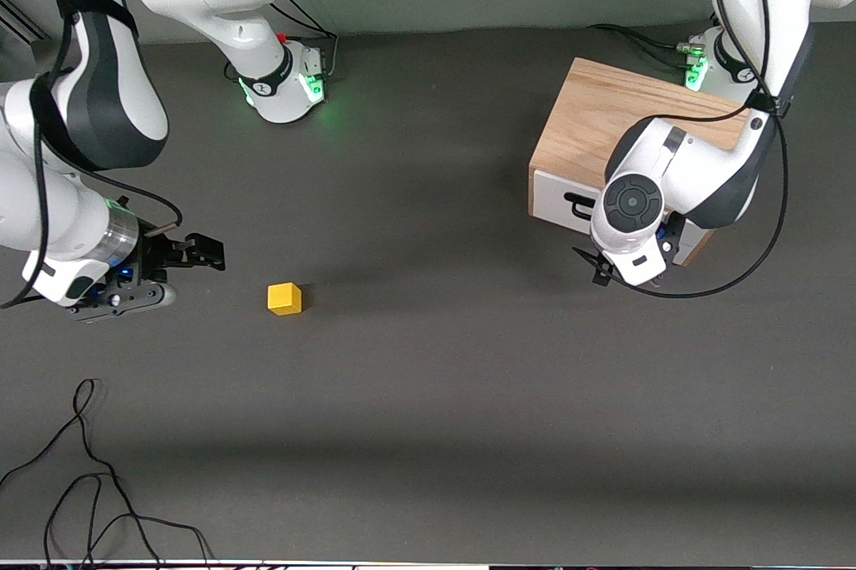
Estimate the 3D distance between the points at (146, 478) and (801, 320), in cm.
128.0
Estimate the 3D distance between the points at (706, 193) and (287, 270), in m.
0.846
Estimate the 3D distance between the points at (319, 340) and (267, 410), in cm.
16.0
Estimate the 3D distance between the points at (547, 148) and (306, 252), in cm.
55.8
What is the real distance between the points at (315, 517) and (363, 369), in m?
0.274
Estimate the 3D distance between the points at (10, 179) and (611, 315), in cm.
91.4
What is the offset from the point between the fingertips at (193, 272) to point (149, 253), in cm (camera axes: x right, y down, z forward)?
2.4, -2.3, -14.0
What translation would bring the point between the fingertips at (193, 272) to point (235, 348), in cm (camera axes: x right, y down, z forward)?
-6.6, 15.3, 27.0
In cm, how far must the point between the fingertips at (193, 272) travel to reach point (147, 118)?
31.9
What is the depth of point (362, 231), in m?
1.162
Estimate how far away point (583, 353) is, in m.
1.049
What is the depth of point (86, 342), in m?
1.097
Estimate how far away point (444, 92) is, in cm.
126.3
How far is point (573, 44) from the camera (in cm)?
130.0
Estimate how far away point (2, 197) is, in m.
0.478
